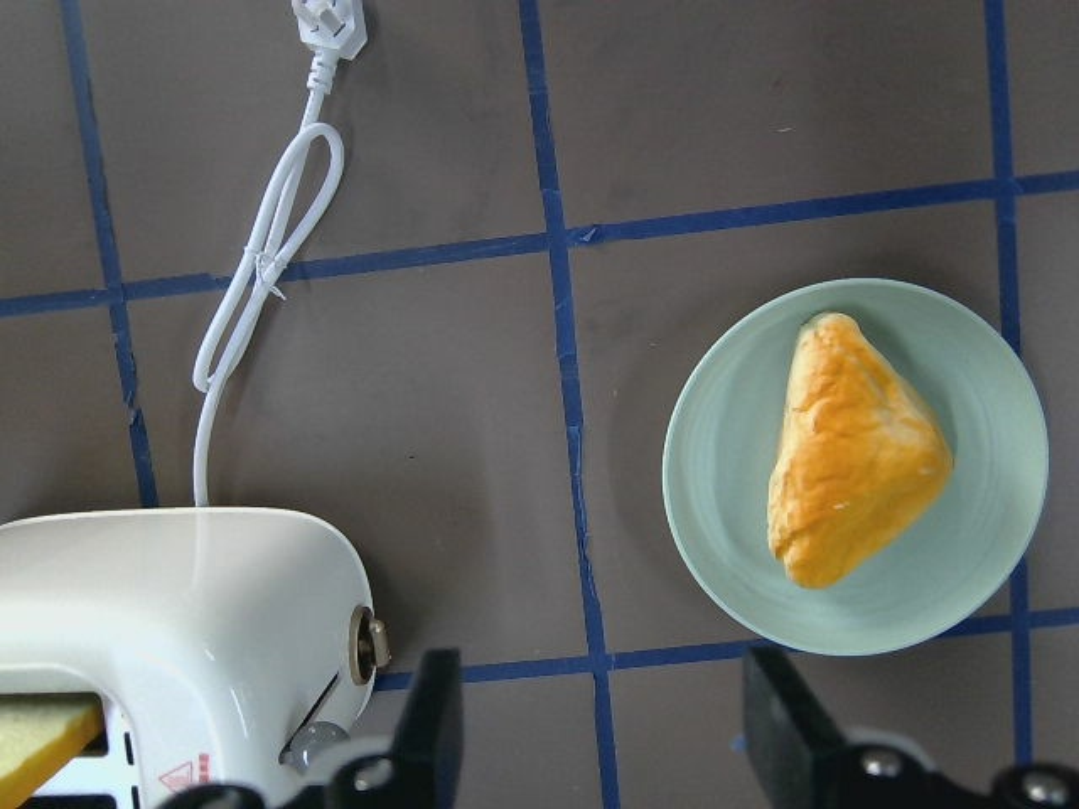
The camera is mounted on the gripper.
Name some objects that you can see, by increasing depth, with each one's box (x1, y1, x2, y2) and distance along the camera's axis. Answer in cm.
- yellow bread slice: [0, 694, 105, 809], 26.9 cm
- white toaster: [0, 507, 381, 809], 29.5 cm
- yellow bread slice: [767, 313, 953, 588], 37.9 cm
- light green plate: [663, 280, 1049, 656], 42.2 cm

